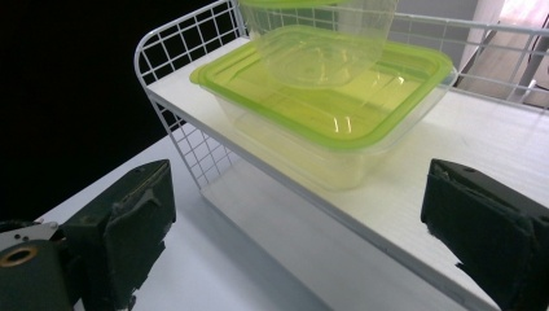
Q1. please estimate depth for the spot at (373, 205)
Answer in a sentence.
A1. The depth of the spot at (373, 205) is 162 mm.

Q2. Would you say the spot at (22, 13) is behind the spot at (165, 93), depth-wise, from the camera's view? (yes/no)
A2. Yes.

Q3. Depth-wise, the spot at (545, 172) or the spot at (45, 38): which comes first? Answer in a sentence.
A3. Of the spot at (45, 38) and the spot at (545, 172), the one nearer the lens is the spot at (545, 172).

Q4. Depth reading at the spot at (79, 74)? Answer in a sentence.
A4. From where the picture was taken, the spot at (79, 74) is about 1022 mm away.

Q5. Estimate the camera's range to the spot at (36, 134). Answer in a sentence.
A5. The spot at (36, 134) sits 1008 mm from the camera.

